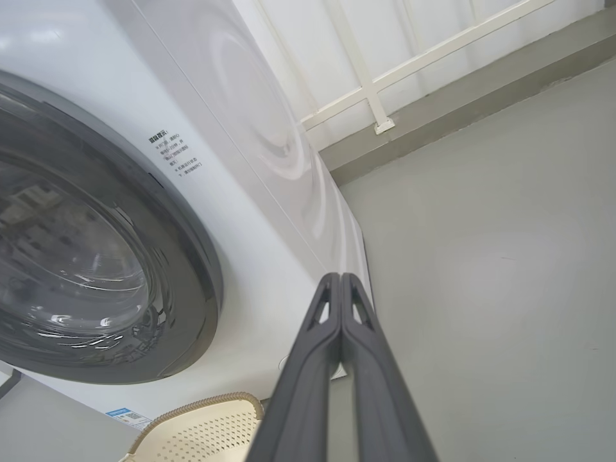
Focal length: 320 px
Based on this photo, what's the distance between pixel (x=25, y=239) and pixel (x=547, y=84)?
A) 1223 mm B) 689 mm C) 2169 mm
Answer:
A) 1223 mm
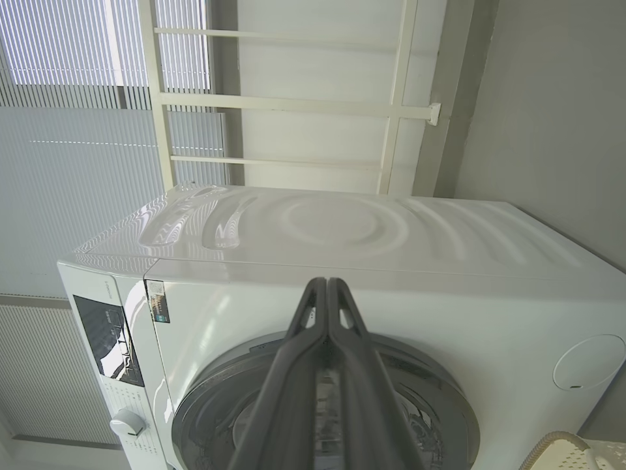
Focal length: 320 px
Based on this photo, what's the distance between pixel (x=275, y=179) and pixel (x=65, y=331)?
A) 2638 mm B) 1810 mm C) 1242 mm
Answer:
C) 1242 mm
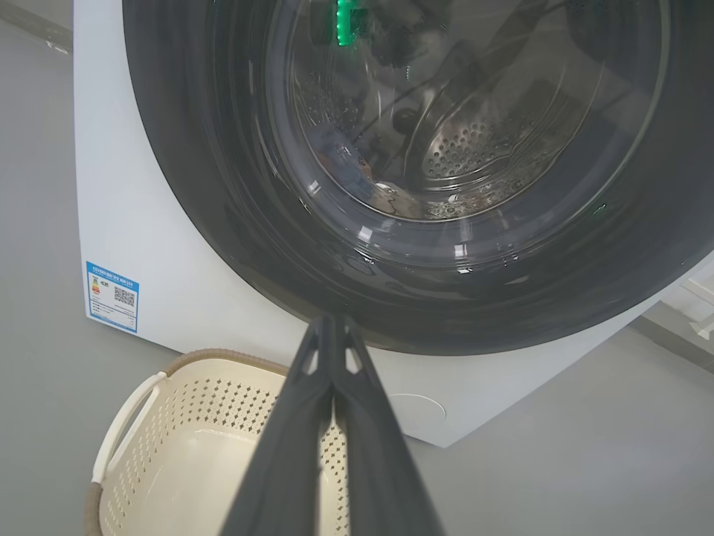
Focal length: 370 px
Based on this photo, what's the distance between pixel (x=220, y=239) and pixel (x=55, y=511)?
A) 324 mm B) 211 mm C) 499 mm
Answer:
A) 324 mm
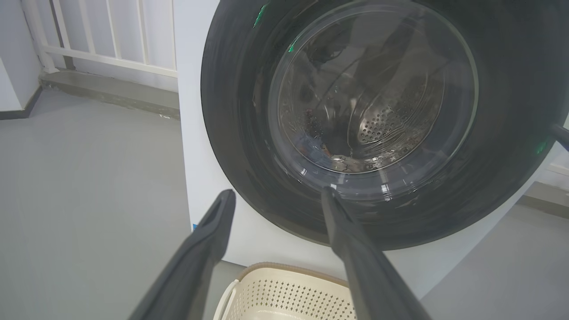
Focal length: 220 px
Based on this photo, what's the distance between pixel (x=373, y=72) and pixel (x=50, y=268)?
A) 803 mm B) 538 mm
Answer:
A) 803 mm
